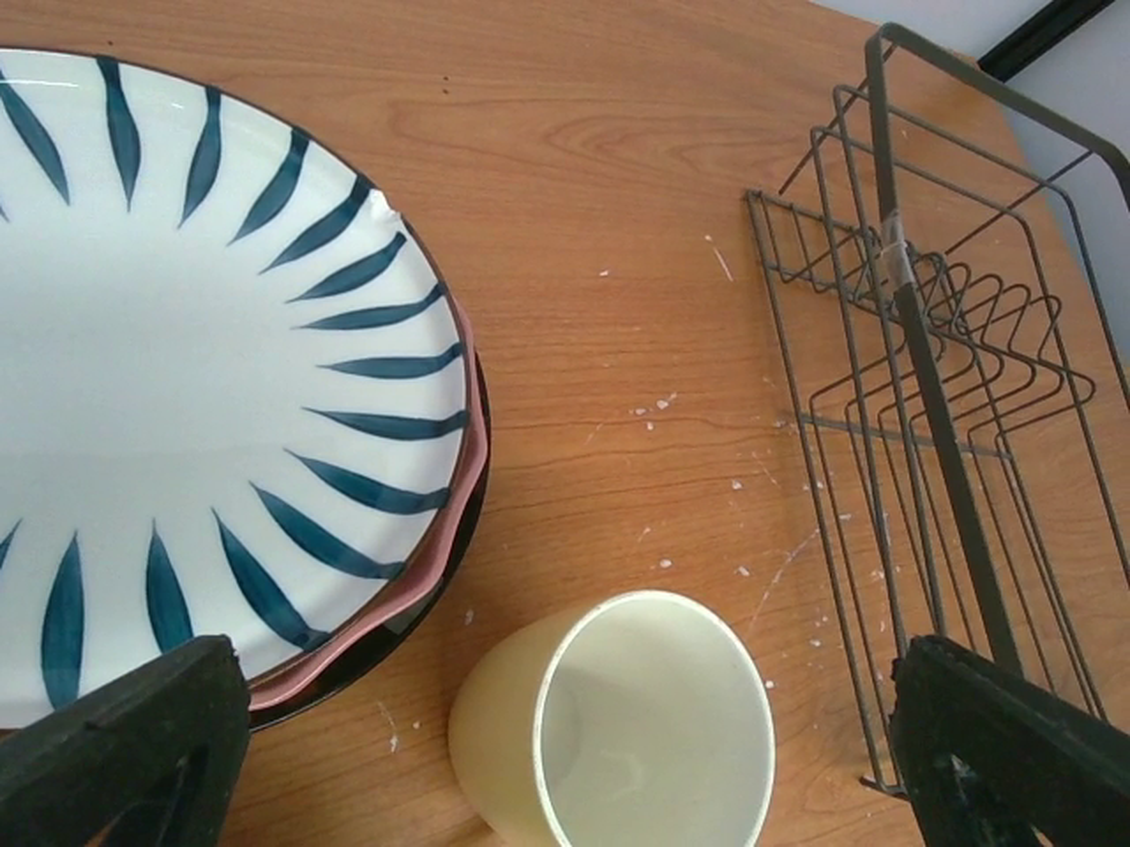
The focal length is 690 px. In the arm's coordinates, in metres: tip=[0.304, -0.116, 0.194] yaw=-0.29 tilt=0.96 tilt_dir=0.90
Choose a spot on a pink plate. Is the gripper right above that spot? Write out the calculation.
Pink plate: at (410, 600)
Going straight down, the gripper lands at: (324, 715)
Gap right in the picture ~ 0.009 m
Gap up in the picture ~ 0.030 m
Picture right, in the arm's axes = (cos(yaw), sin(yaw)) = (cos(-0.29), sin(-0.29)) = (0.958, -0.286)
Picture up, in the arm's axes = (-sin(yaw), cos(yaw)) = (0.286, 0.958)
Move = gap right * picture right + gap up * picture up = 0.009 * (0.958, -0.286) + 0.030 * (0.286, 0.958) = (0.017, 0.026) m
New position = tip + move = (0.304, -0.116) + (0.017, 0.026) = (0.321, -0.090) m
Distance to move = sqrt(0.017**2 + 0.026**2) = 0.031 m
Lined up (within 0.02 m)? 0.031 >= 0.02, so no
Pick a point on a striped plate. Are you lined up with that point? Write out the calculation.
Striped plate: at (177, 353)
Going straight down, the gripper lands at: (324, 715)
Gap right in the picture ~ -0.067 m
Gap up in the picture ~ 0.097 m
Picture right, in the arm's axes = (cos(yaw), sin(yaw)) = (cos(-0.29), sin(-0.29)) = (0.958, -0.286)
Picture up, in the arm's axes = (-sin(yaw), cos(yaw)) = (0.286, 0.958)
Move = gap right * picture right + gap up * picture up = -0.067 * (0.958, -0.286) + 0.097 * (0.286, 0.958) = (-0.036, 0.112) m
New position = tip + move = (0.304, -0.116) + (-0.036, 0.112) = (0.268, -0.004) m
Distance to move = sqrt((-0.036)**2 + 0.112**2) = 0.118 m
Lined up (within 0.02 m)? 0.118 >= 0.02, so no
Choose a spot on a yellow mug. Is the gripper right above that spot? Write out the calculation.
Yellow mug: at (610, 733)
Going straight down, the gripper lands at: (324, 715)
Gap right in the picture ~ 0.105 m
Gap up in the picture ~ -0.005 m
Picture right, in the arm's axes = (cos(yaw), sin(yaw)) = (cos(-0.29), sin(-0.29)) = (0.958, -0.286)
Picture up, in the arm's axes = (-sin(yaw), cos(yaw)) = (0.286, 0.958)
Move = gap right * picture right + gap up * picture up = 0.105 * (0.958, -0.286) + (-0.005) * (0.286, 0.958) = (0.099, -0.035) m
New position = tip + move = (0.304, -0.116) + (0.099, -0.035) = (0.403, -0.151) m
Distance to move = sqrt(0.099**2 + (-0.035)**2) = 0.105 m
Lined up (within 0.02 m)? 0.105 >= 0.02, so no
